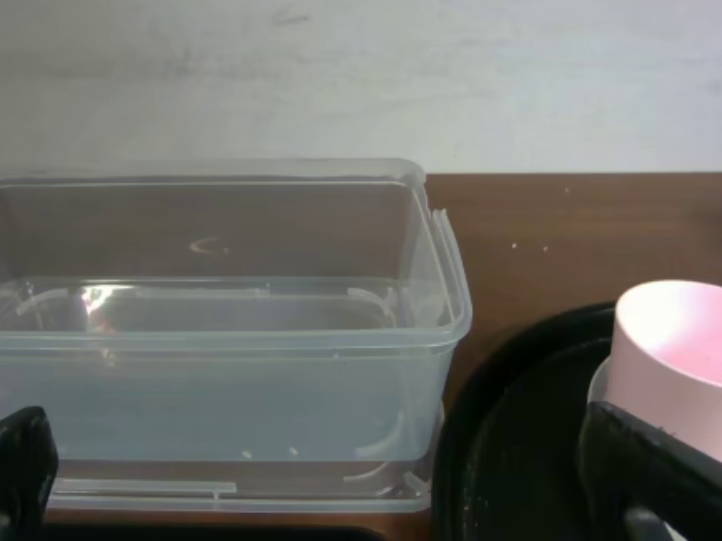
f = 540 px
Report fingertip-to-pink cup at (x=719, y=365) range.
Approximately 10.0 inches.

